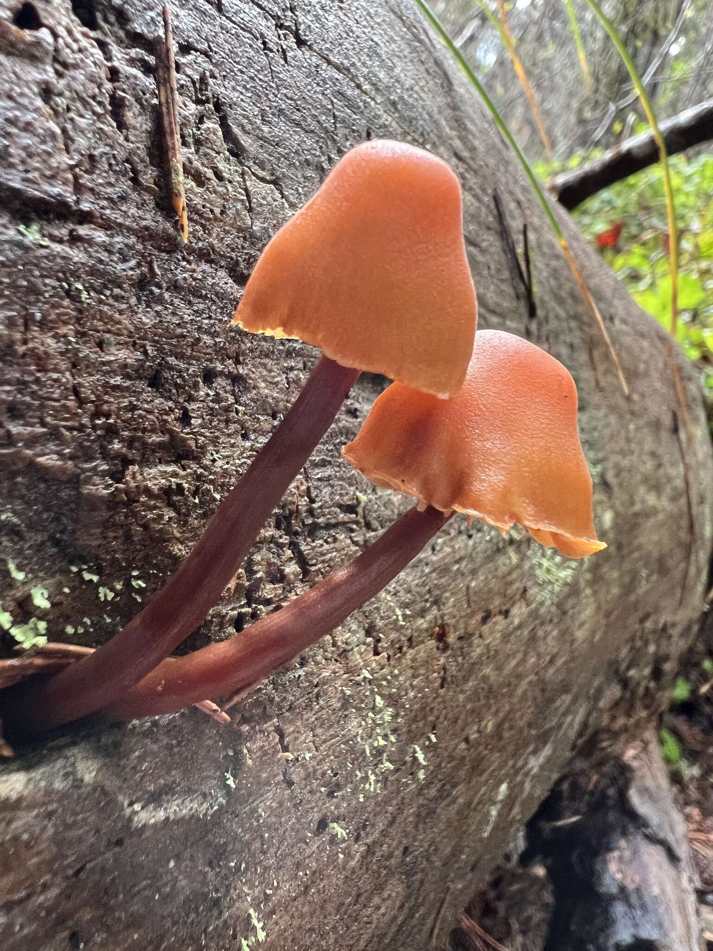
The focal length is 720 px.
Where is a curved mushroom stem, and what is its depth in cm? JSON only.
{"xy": [192, 573], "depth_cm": 7.5}
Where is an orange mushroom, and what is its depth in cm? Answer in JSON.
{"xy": [360, 322], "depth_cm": 6.4}
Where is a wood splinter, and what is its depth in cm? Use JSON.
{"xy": [171, 121], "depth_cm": 8.7}
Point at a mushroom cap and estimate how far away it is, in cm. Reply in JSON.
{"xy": [489, 446], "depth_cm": 7.7}
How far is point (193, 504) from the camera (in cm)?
9.0
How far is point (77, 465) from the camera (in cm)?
8.0
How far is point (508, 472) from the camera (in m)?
0.076
